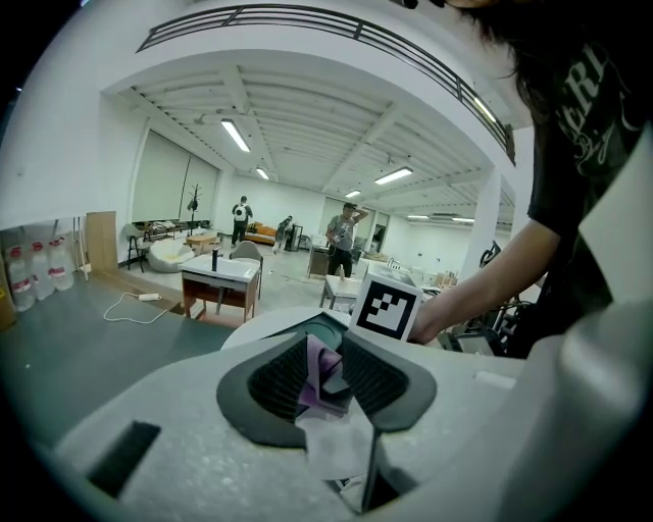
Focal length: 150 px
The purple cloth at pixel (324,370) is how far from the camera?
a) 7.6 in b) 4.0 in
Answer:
a)
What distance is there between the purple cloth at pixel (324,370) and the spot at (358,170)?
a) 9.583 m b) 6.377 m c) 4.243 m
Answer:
c)
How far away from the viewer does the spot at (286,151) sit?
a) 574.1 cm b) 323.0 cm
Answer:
b)
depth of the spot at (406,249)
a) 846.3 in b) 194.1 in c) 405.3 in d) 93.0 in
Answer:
b)
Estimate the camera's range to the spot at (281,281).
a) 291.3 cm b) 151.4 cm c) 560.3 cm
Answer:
a)
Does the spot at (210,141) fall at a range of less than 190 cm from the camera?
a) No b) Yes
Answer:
a)
